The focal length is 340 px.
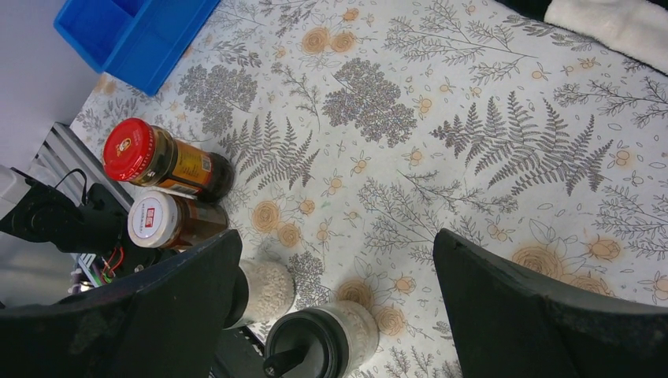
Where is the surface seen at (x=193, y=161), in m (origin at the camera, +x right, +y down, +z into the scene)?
(-0.163, -0.036, 0.384)

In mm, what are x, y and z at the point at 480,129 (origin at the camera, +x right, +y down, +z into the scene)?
(145, -64, 343)

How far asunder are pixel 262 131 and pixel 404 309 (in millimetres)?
278

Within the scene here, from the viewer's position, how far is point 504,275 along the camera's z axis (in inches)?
3.50

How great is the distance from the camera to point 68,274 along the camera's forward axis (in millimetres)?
537

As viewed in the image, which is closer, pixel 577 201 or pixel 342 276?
pixel 577 201

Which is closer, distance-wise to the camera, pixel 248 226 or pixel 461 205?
pixel 461 205

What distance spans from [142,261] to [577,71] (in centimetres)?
55.8

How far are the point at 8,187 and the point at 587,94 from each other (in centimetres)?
59.3

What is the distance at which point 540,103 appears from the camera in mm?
327

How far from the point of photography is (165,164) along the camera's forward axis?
351mm

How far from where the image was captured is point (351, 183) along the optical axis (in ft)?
1.262

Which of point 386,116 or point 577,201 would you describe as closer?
point 577,201

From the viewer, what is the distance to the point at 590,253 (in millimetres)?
287

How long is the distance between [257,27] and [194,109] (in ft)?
0.494

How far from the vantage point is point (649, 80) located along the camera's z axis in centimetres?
29.7

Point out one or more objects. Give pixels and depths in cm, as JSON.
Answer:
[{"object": "black-capped jar", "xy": [315, 346], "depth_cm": 24.7}, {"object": "blue tray", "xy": [134, 31], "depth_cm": 47.0}, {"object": "red-lidded jar", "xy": [130, 150], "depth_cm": 33.1}]

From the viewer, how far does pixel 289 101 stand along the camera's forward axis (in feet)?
1.447
